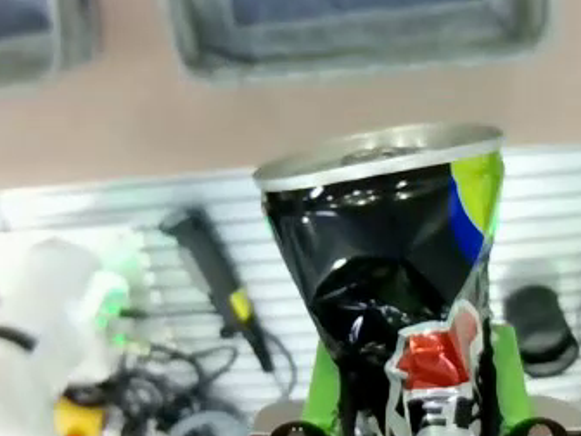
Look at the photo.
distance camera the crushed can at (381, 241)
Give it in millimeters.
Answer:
The camera sees the crushed can at (381, 241) at a depth of 112 mm.
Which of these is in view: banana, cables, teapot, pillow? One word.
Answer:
Cables
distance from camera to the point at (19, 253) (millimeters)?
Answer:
The camera is separated from the point at (19, 253) by 820 mm.
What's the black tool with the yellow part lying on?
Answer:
A ridged, silvery-white surface
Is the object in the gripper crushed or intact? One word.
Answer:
Crushed
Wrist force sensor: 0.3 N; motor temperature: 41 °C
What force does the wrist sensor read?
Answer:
The wrist force sensor reads 0.3 N.
